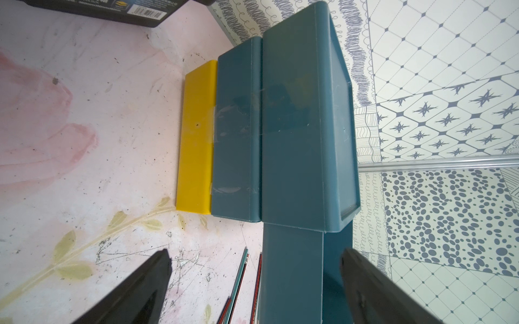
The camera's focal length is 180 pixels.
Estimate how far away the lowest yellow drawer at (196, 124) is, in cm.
23.9
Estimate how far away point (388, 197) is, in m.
0.77
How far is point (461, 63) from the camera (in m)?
0.40
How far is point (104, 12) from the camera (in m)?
0.20
